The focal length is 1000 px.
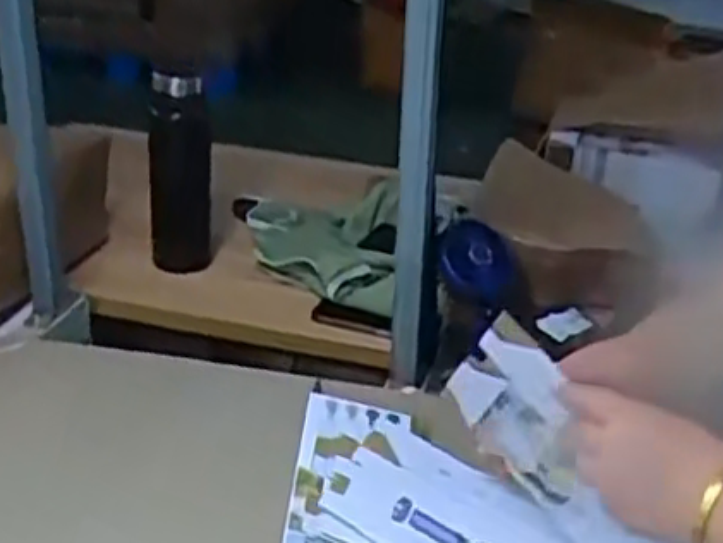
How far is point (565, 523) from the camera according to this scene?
0.799 metres

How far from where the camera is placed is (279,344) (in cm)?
121.4

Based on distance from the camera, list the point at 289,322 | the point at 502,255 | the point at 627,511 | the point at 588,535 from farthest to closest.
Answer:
the point at 289,322 > the point at 502,255 > the point at 588,535 > the point at 627,511

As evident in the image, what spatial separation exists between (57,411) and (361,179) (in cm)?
62.6

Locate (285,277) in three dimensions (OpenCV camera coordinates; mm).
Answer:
(-97, 8, 1287)

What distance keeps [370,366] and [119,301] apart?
0.325 m

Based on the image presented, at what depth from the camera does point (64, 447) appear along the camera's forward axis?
3.503ft

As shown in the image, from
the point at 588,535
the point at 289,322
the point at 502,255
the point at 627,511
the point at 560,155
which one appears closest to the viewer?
the point at 627,511

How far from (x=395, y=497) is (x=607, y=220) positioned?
635 millimetres

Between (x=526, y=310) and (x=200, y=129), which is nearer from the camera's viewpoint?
(x=526, y=310)

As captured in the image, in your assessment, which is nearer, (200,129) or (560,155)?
(200,129)

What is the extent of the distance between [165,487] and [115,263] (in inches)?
13.22

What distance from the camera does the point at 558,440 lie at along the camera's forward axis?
75.8 cm

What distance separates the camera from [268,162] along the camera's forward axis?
63.36 inches

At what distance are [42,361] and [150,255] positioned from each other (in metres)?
0.257

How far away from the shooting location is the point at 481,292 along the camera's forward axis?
3.415 feet

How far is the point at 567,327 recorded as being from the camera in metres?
1.046

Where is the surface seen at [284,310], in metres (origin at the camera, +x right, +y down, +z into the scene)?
(-0.096, 0.048, 1.243)

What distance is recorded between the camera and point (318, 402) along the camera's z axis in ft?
2.944

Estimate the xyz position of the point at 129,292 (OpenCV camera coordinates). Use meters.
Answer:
(-0.296, 0.027, 1.272)

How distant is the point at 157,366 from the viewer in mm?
1059

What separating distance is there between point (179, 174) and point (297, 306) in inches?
8.83

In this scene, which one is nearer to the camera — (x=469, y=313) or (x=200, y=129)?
(x=469, y=313)
